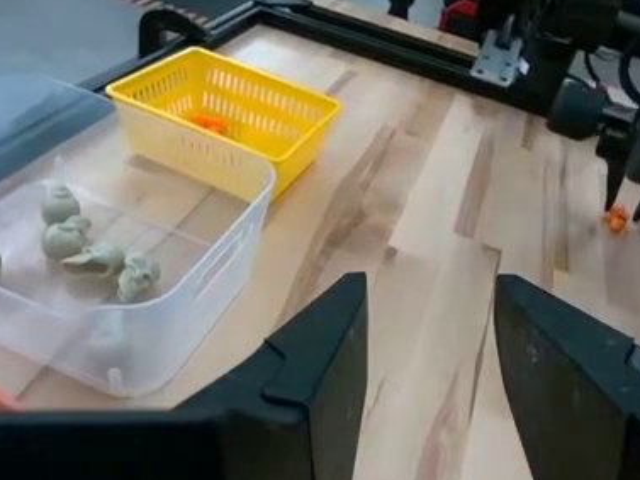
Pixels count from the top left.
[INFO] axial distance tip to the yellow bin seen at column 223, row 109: 0.404 meters.
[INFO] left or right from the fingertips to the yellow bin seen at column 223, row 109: Left.
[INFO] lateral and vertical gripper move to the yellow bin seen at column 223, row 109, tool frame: Left: 0.158 meters; down: 0.037 meters.
